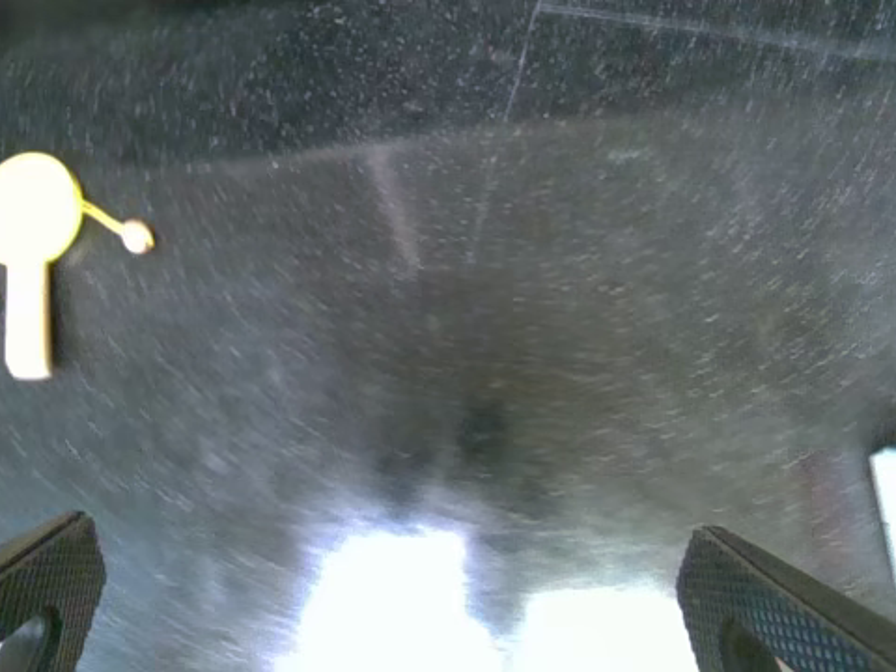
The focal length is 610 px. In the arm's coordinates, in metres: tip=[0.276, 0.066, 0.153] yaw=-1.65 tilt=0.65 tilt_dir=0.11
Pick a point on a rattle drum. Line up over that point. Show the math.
Rattle drum: at (23, 264)
Spot straight below the gripper: (445, 472)
Offset right in the picture ≈ -0.189 m
Offset up in the picture ≈ 0.085 m
Picture right, in the arm's axes = (cos(yaw), sin(yaw)) = (cos(-1.65), sin(-1.65)) = (-0.079, -0.997)
Picture up, in the arm's axes = (-sin(yaw), cos(yaw)) = (0.997, -0.079)
Move = offset right * picture right + offset up * picture up = -0.189 * (-0.079, -0.997) + 0.085 * (0.997, -0.079) = (0.100, 0.182) m
Goal = tip + move = (0.276, 0.066) + (0.100, 0.182) = (0.376, 0.248) m
Length of the move = sqrt(0.100^2 + 0.182^2) = 0.208 m
Lined up before the move (within 0.02 m)? 0.208 >= 0.02, so no
